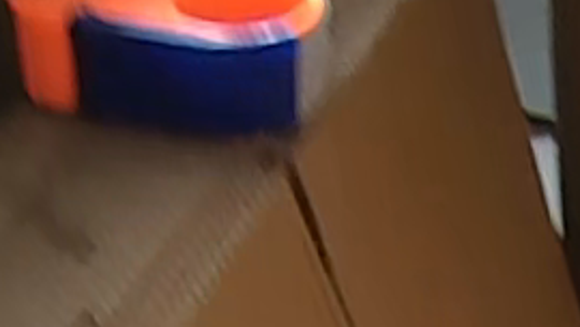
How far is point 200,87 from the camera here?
0.599m

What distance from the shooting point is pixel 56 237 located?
0.541 m

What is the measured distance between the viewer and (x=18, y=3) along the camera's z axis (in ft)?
1.902

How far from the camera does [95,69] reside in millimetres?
592

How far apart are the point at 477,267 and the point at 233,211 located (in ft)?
1.255

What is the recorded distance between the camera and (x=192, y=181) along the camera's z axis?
1.902 feet

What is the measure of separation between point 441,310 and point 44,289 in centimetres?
45.3

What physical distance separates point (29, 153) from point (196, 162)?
8.1cm

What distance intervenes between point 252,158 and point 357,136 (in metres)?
0.200

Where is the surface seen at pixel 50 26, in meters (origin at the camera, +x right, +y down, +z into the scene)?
(-0.115, -0.065, 0.574)

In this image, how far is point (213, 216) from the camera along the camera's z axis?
0.573 m

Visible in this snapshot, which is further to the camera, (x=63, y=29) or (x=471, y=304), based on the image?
(x=471, y=304)

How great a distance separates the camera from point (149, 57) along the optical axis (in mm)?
578

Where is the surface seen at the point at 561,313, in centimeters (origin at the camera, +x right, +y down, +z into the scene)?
(21.9, 12.0, 97.7)

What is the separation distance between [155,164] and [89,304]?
98 millimetres

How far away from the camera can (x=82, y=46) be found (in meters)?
0.583

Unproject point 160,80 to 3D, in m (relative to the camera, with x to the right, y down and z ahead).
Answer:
(-0.064, -0.041, 0.592)

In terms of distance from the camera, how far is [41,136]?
0.595 m

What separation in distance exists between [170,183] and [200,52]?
6.4 cm

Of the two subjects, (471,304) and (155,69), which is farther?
(471,304)
